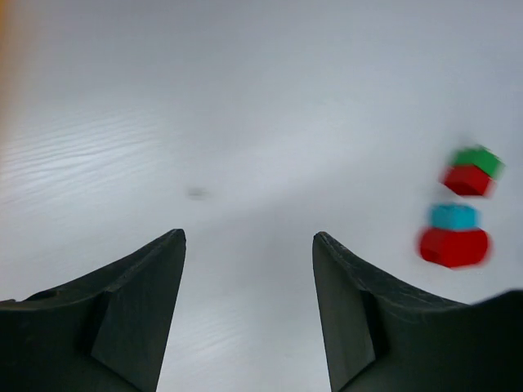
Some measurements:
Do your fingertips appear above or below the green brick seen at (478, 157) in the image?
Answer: below
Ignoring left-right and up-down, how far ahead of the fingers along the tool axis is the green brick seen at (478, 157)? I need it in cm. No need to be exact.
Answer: ~16 centimetres
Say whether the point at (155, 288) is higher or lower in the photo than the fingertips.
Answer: lower
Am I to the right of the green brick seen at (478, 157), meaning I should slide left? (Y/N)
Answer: N
